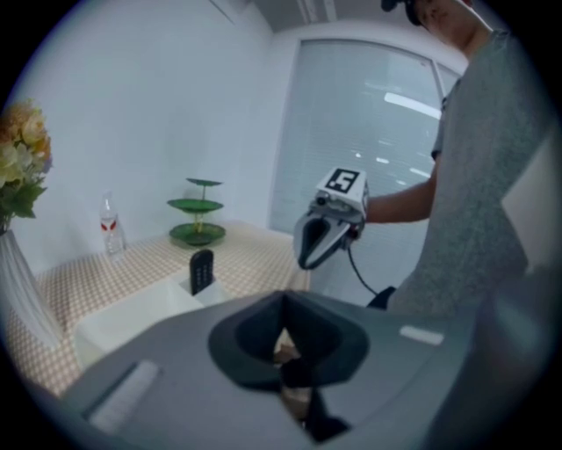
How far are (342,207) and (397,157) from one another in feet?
2.445

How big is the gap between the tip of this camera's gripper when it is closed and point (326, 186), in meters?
0.189

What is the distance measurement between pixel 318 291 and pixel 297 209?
594 millimetres

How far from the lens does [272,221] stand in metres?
0.888

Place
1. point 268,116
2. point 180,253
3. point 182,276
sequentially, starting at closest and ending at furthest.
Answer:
point 182,276 < point 180,253 < point 268,116

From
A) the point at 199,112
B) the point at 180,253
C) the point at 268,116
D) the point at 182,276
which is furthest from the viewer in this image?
the point at 268,116

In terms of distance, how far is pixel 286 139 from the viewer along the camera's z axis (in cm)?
75.3

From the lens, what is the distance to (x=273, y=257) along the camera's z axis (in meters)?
0.536

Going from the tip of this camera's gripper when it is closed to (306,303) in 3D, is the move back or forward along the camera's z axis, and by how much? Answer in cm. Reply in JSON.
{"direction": "back", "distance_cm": 3.1}

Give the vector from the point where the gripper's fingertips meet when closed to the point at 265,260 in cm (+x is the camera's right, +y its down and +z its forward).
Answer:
(-7.1, 8.2, 38.7)

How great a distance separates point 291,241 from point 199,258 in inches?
23.20

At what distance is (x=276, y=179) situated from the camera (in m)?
0.827

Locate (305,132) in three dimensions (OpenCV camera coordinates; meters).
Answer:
(0.142, -0.572, 0.708)

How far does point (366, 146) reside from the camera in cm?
61.3

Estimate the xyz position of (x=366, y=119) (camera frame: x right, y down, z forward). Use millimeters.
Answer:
(494, -623, 571)

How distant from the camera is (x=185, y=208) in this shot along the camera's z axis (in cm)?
37.3

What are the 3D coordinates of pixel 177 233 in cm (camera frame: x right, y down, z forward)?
(-45.4, 3.5, 49.0)

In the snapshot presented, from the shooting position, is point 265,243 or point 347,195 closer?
point 347,195

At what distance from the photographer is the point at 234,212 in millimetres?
930

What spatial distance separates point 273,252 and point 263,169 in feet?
1.827

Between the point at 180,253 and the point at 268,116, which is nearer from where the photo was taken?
the point at 180,253

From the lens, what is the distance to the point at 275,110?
28.22 inches

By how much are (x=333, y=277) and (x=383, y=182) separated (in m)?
0.663

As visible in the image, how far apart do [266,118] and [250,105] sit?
0.189 meters

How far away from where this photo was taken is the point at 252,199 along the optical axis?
0.893 m

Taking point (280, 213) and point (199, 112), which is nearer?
point (199, 112)

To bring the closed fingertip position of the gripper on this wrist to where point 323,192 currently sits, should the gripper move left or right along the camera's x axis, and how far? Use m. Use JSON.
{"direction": "right", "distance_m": 0.067}
